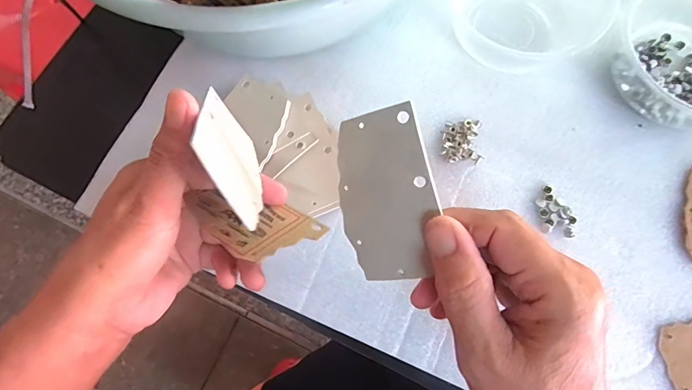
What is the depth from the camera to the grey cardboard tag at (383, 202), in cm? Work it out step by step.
Opposite edges: (366, 113), (406, 279)
Actual span across the view ~ 8.4 cm
Span in pixels = sqrt((406 - 366)**2 + (279 - 113)**2) = 171 px
Focal length ~ 420 px
Distance = focal length * actual span / span in pixels = 420 * 8.4 / 171 = 20.6 cm
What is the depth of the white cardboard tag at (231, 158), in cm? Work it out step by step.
Opposite edges: (210, 87), (253, 231)
Actual span across the view ~ 7.9 cm
Span in pixels = sqrt((253 - 210)**2 + (231 - 87)**2) = 150 px
Distance = focal length * actual span / span in pixels = 420 * 7.9 / 150 = 22.1 cm
